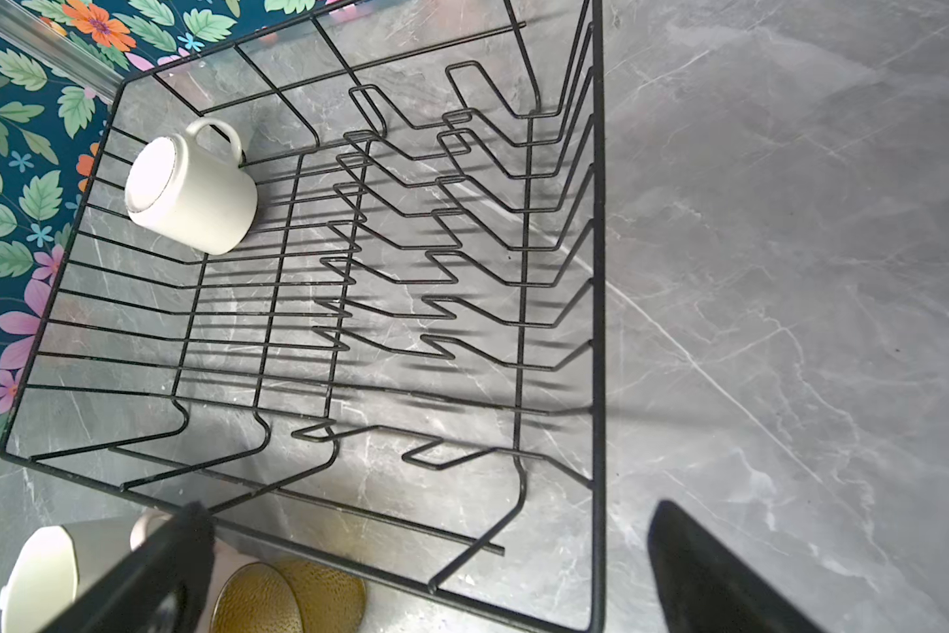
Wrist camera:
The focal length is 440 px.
Question: The white mug seen at x=189, y=192: left or right of the hand? Tell me briefly.
Answer: Pretty sure it's left.

Question: Which way is the dish rack seen at x=351, y=379 from the fingertips, left or right, and how far? Tell me briefly.
Answer: Close to 5.6cm left.

Question: Range to the white mug seen at x=189, y=192? Tell me briefly.
Answer: The white mug seen at x=189, y=192 sits about 37.4cm away.

Question: How far must you still advance to be level with the dish rack seen at x=351, y=379? Tell me briefly.
Answer: 22.3cm along the approach axis.

